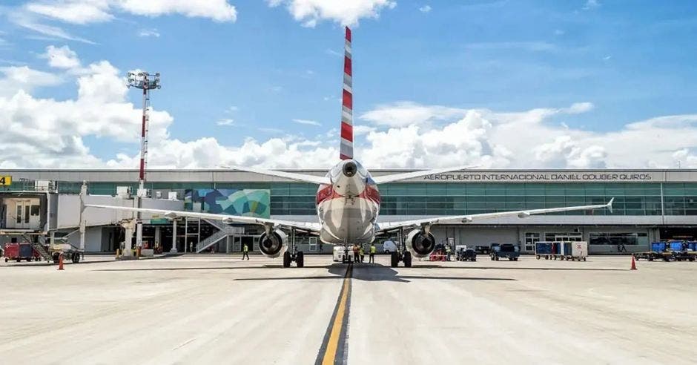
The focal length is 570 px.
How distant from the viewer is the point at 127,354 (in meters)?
9.64

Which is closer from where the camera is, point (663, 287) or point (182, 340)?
point (182, 340)

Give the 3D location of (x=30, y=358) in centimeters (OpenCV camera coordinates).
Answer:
(-522, 289, 931)

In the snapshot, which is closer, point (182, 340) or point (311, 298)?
point (182, 340)

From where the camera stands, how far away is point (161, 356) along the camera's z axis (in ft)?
30.9

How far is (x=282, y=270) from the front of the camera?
36.8 metres

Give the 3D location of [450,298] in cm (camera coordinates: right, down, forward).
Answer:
(340, 387, 1894)

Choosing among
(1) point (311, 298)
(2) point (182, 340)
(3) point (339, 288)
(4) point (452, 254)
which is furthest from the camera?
(4) point (452, 254)

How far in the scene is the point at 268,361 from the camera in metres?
8.98

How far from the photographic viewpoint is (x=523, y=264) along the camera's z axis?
49.5 metres

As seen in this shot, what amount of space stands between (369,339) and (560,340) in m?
3.73

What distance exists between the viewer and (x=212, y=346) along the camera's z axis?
1036 centimetres

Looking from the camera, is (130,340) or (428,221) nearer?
(130,340)

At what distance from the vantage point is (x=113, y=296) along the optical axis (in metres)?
20.3

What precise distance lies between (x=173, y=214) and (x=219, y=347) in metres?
27.4

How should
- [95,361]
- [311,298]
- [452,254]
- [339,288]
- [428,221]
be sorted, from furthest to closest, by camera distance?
[452,254] → [428,221] → [339,288] → [311,298] → [95,361]

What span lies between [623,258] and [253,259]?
1643 inches

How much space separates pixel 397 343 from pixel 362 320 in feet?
10.6

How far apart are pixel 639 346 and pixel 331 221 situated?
21.2 m

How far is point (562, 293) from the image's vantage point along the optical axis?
2166 centimetres

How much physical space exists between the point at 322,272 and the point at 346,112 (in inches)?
375

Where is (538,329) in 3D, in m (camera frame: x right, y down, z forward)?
(4.14, 3.21, 12.38)

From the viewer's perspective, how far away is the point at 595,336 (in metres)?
11.6
